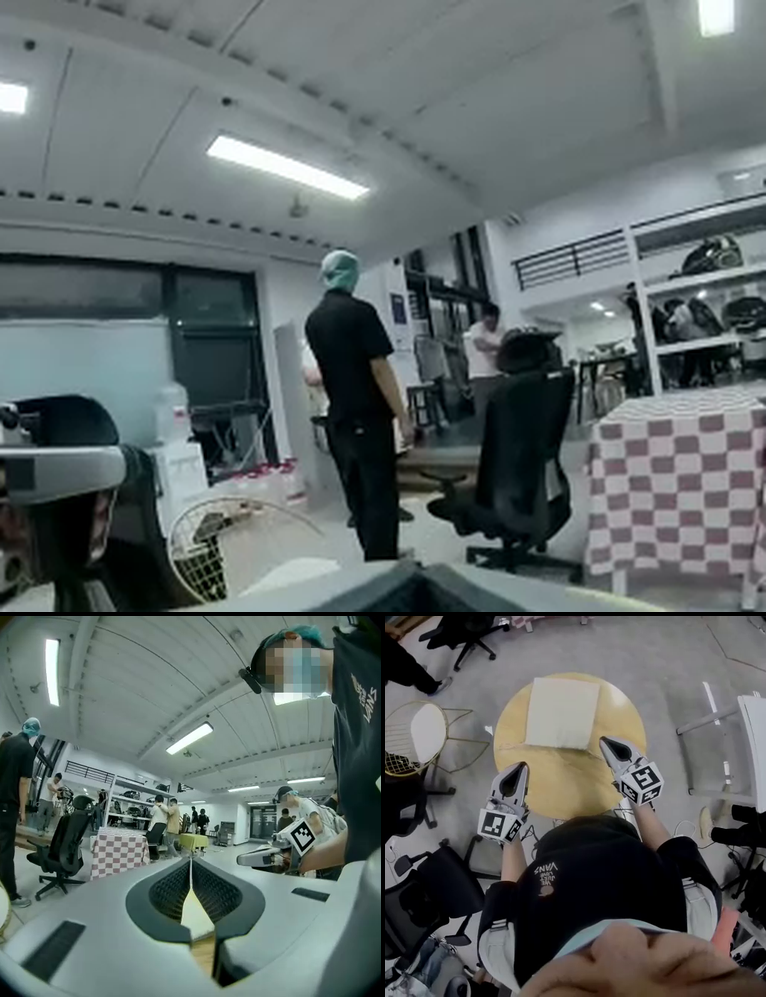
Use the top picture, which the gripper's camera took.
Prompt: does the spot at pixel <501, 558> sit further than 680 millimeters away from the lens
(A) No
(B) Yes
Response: B

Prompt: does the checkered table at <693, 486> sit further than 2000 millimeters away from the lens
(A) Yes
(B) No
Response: B

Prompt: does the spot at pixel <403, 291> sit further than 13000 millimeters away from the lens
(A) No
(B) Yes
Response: A

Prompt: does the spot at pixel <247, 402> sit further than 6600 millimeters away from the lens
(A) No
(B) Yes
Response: A

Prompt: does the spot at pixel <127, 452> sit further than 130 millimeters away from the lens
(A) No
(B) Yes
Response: B

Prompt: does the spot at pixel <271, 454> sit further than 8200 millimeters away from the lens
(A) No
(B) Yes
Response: A

